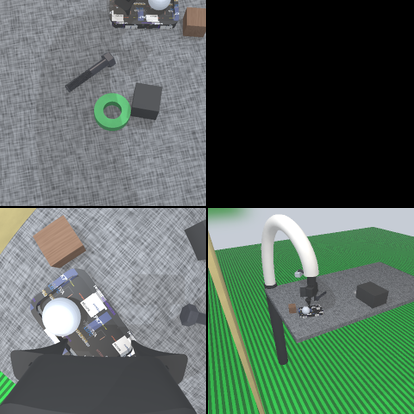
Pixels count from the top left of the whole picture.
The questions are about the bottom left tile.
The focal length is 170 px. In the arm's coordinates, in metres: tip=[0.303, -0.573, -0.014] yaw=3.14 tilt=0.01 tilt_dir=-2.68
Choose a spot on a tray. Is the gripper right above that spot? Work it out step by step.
Tray: at (93, 318)
Where the gripper would land: (99, 328)
Offset right in the picture ≈ -0.007 m
Offset up in the picture ≈ 0.014 m
Picture right, in the arm's axes = (cos(yaw), sin(yaw)) = (cos(3.14), sin(3.14)) = (-1.000, 0.002)
Picture up, in the arm's axes = (-sin(yaw), cos(yaw)) = (-0.002, -1.000)
Move = offset right * picture right + offset up * picture up = -0.007 * (-1.000, 0.002) + 0.014 * (-0.002, -1.000) = (0.007, -0.014) m
New position = tip + move = (0.303, -0.573) + (0.007, -0.014) = (0.310, -0.587) m
Length of the move = sqrt(0.007^2 + (-0.014)^2) = 0.016 m
Lined up (within 0.02 m)? 0.016 < 0.02, so yes
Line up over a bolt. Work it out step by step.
Bolt: at (194, 316)
Where the gripper would land: (99, 328)
Offset right in the picture ≈ 0.115 m
Offset up in the picture ≈ 0.019 m
Picture right, in the arm's axes = (cos(yaw), sin(yaw)) = (cos(3.14), sin(3.14)) = (-1.000, 0.002)
Picture up, in the arm's axes = (-sin(yaw), cos(yaw)) = (-0.002, -1.000)
Move = offset right * picture right + offset up * picture up = 0.115 * (-1.000, 0.002) + 0.019 * (-0.002, -1.000) = (-0.115, -0.019) m
New position = tip + move = (0.303, -0.573) + (-0.115, -0.019) = (0.188, -0.592) m
Length of the move = sqrt((-0.115)^2 + (-0.019)^2) = 0.117 m
Lined up before the move (within 0.02 m)? 0.117 >= 0.02, so no
